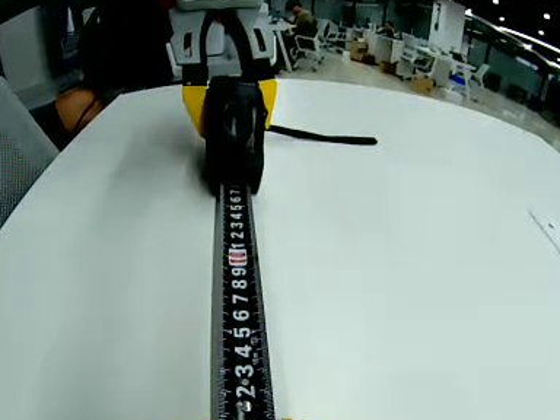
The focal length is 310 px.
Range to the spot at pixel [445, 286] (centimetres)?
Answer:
About 18.6 centimetres.
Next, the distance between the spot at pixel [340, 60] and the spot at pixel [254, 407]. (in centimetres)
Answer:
About 543.8 centimetres.
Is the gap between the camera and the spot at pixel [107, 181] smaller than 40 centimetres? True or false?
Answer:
True.
